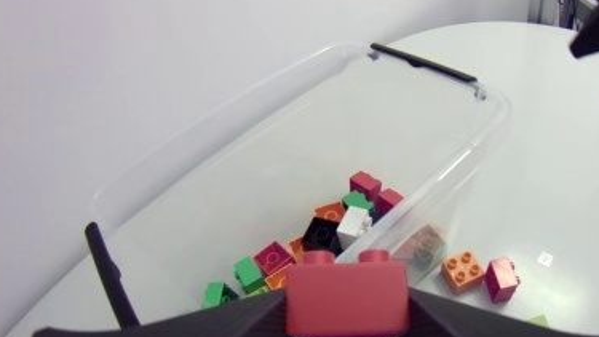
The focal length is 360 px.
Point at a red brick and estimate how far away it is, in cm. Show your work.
Pixel: (347, 296)
Endpoints: (285, 295), (408, 295)
Size in the image = 408 - 285 = 123 px
Physical size: about 3.1 cm
Distance = focal length * physical size / size in the image = 360 * 3.1 / 123 = 9.1 cm
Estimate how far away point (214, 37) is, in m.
0.452
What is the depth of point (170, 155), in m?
0.259
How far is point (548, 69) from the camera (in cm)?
59.3
